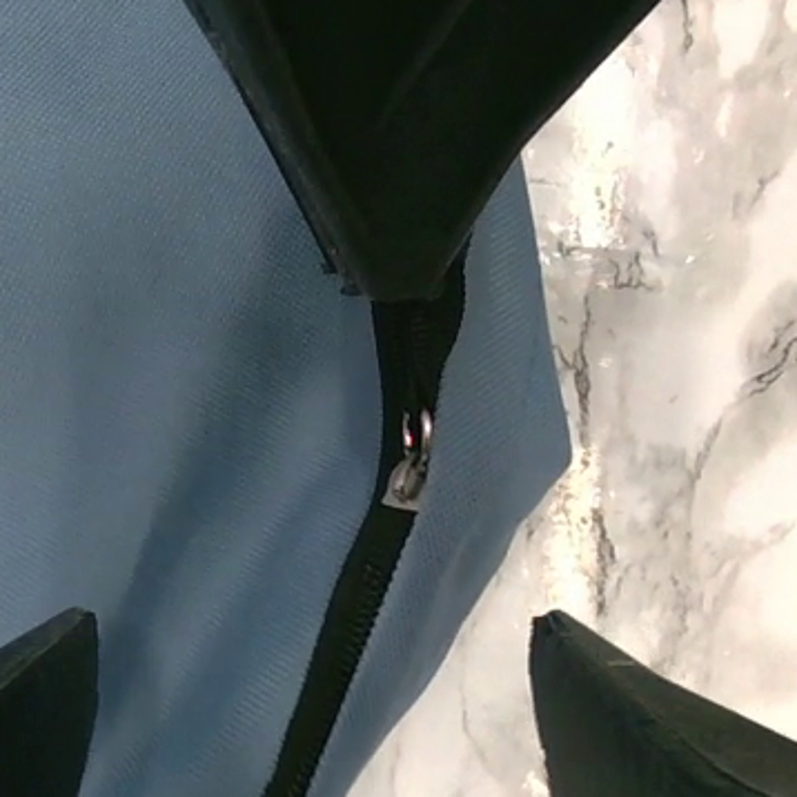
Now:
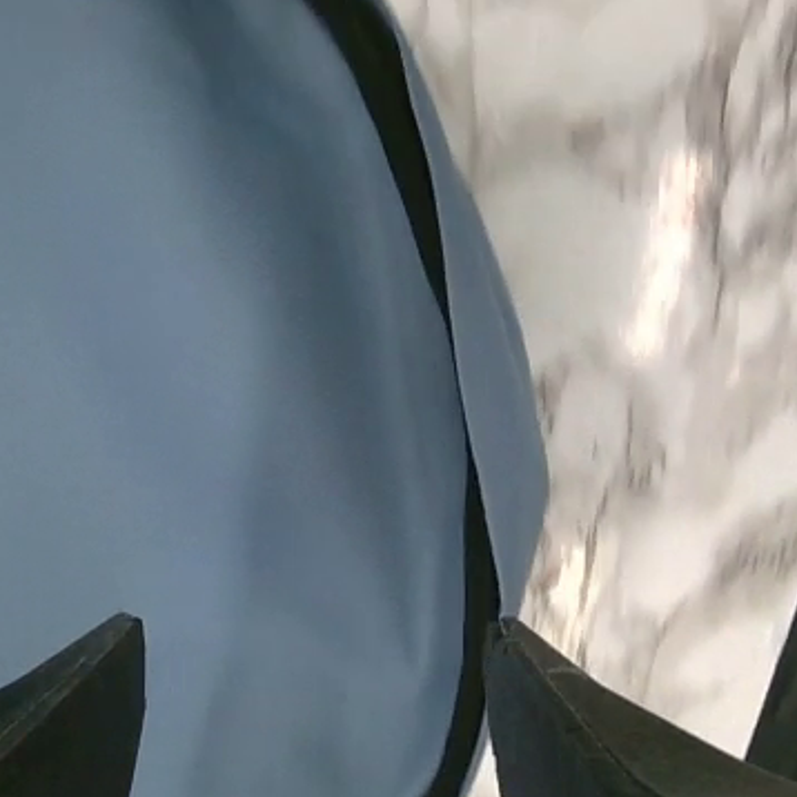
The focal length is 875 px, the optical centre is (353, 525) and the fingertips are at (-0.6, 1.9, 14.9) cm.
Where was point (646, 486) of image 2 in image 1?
[638, 278]
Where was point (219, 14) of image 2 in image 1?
out of view
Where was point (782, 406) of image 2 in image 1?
out of view
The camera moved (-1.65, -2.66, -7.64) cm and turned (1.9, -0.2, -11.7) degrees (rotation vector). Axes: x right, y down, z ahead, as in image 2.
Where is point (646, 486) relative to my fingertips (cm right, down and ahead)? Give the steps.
Match in image 1: (638, 278)
Lens distortion: small
Corrected for the turn = (638, 278) rotated by (-1.9, 0.2, 11.7) degrees = (680, 371)
Parallax in y = 371 - 486 = -115 px
Pixels from centre = 371 - 525 = -154 px
Depth = (focal length * move down - pixels from centre * move ahead) / parallax = (875 * (-2.66) - (-154) * (-7.64)) / (-115) = (-2327.5 - 1176.56) / (-115) = -3504.06 / (-115) = 30.5 cm
Right of the camera = (x - centre x) * depth / focal length = (646 - 353) * 30.5 / 875 = 10.2 cm
Down from the camera = (y - centre y) * depth / focal length = (486 - 525) * 30.5 / 875 = -1.4 cm
Offset = (right, down, depth) - fingertips = (10.2, -1.4, 30.5) - (-0.6, 1.9, 14.9) = (10.8, -3.3, 15.6) cm
Between the fingers? no
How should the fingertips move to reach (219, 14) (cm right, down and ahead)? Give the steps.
Match in image 1: out of view, so can't triangulate
Estimated depth: about 21.1 cm
Right of the camera: about -3.3 cm
Down from the camera: about -12.5 cm
Offset = (right, down, depth) - fingertips = (-3.3, -12.5, 21.1) - (-0.6, 1.9, 14.9) = (-2.7, -14.4, 6.2) cm
Between the fingers? no
